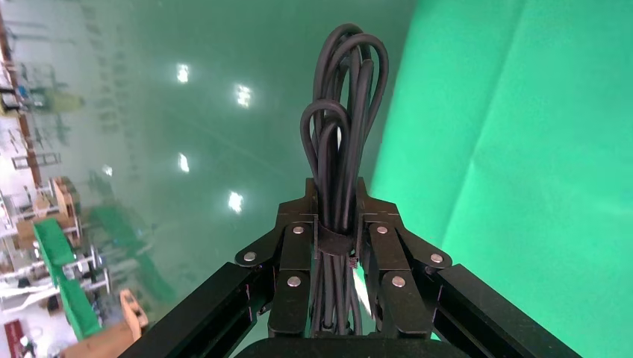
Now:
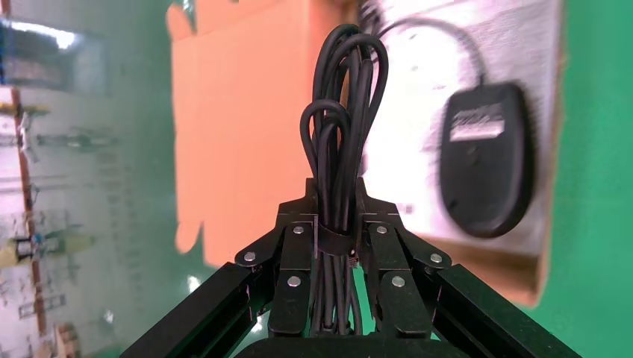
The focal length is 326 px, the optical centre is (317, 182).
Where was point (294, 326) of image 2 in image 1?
on the gripper
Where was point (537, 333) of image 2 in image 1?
on the gripper
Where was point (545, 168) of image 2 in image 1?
out of view
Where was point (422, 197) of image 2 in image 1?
out of view
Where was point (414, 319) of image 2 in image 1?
on the gripper
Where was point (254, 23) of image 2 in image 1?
out of view
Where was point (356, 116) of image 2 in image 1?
moved
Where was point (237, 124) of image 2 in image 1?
out of view
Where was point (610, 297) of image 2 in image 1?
out of view
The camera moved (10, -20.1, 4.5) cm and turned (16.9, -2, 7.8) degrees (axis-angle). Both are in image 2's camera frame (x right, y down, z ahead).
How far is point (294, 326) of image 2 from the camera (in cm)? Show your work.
Match in image 1: it moves with the camera, so can't triangulate
Depth by eye ≈ 8.1 cm
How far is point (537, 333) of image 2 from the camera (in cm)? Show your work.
Match in image 1: it moves with the camera, so can't triangulate
Depth by eye ≈ 8.0 cm
